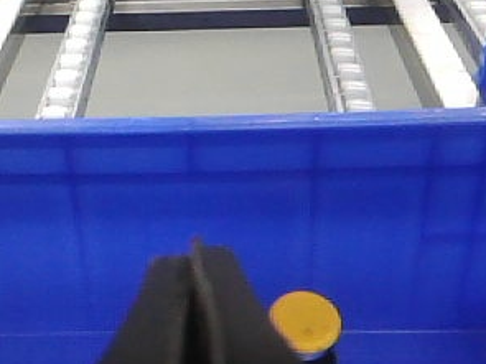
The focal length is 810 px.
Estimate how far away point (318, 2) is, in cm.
100.9
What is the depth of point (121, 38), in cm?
108.0
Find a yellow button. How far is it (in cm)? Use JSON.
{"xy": [303, 317], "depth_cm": 43.5}
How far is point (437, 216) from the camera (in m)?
0.47
